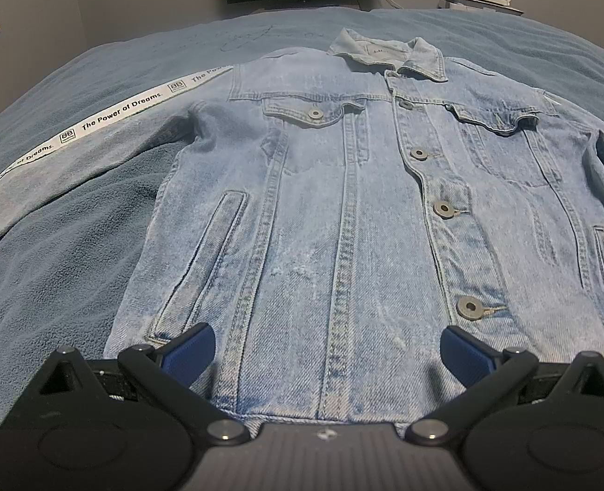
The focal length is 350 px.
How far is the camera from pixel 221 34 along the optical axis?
69.7 centimetres

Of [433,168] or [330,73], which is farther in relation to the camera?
[330,73]

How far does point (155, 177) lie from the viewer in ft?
1.044

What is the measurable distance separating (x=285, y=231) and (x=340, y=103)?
0.237 meters

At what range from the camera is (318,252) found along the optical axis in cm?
22.5

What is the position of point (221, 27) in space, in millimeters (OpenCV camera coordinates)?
(-215, -551, 745)

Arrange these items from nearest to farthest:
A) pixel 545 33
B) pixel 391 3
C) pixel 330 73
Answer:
pixel 330 73 < pixel 545 33 < pixel 391 3

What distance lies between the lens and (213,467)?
0.163 feet

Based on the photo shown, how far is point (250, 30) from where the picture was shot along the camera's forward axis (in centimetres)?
69.0

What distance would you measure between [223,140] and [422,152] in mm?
210

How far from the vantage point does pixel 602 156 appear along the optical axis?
0.306 meters

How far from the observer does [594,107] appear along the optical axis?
429 mm

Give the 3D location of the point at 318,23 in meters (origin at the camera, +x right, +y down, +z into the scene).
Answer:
(0.032, -0.521, 0.697)

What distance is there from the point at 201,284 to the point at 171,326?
38mm

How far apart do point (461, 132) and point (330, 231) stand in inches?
9.62

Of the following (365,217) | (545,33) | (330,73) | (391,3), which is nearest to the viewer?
(365,217)

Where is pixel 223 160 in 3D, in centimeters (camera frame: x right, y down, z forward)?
(-7.8, -8.2, 32.9)

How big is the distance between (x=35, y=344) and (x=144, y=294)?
0.112 meters

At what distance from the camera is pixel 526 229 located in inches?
9.53

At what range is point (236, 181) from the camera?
0.301 metres

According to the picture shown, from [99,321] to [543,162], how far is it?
0.471 meters

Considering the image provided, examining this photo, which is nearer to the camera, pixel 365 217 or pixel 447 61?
pixel 365 217
